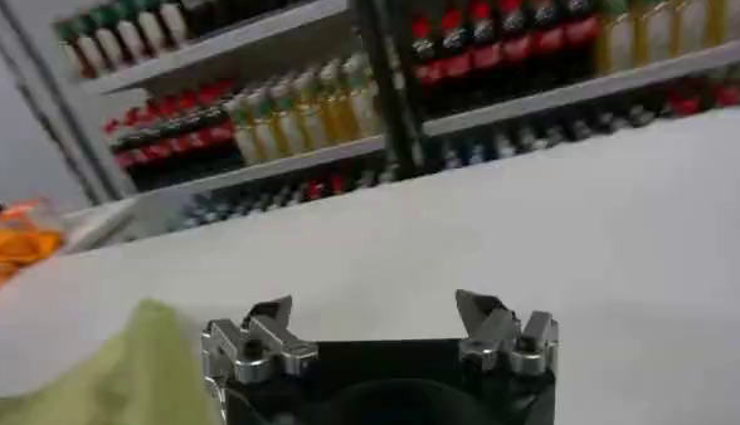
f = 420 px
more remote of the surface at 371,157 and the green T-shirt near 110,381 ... surface at 371,157
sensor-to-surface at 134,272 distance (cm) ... 64.6
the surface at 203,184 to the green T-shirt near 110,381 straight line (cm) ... 94.8
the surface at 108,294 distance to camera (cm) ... 59.8
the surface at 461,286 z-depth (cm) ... 39.2
